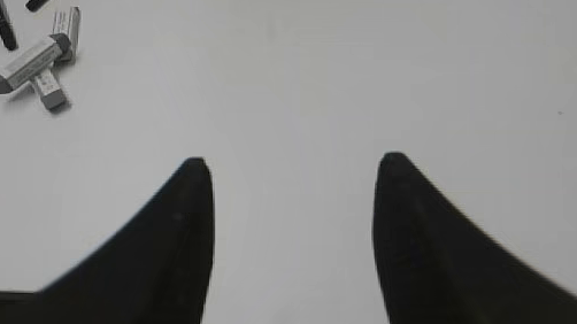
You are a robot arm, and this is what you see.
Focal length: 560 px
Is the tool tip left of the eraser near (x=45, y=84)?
no

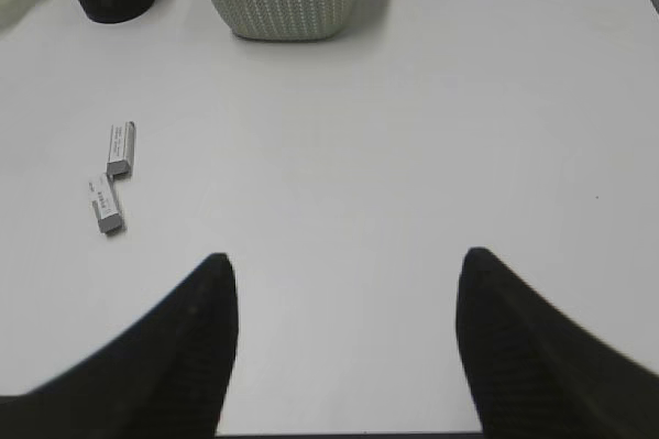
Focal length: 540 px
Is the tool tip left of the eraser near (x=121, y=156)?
no

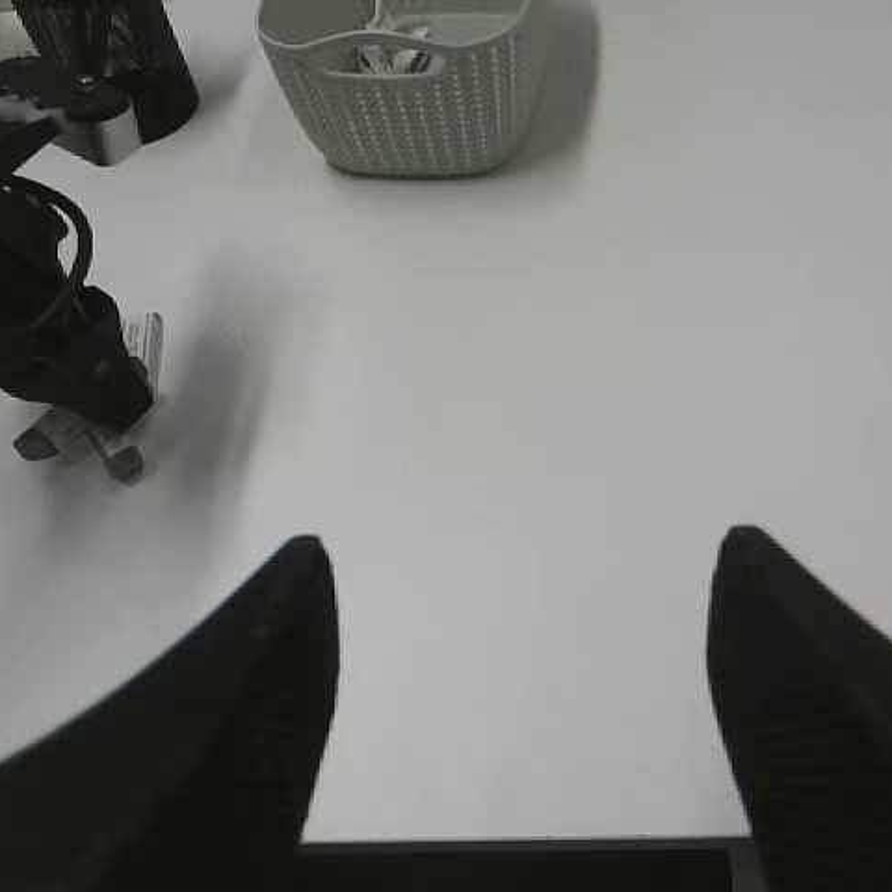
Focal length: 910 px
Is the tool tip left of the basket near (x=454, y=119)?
no

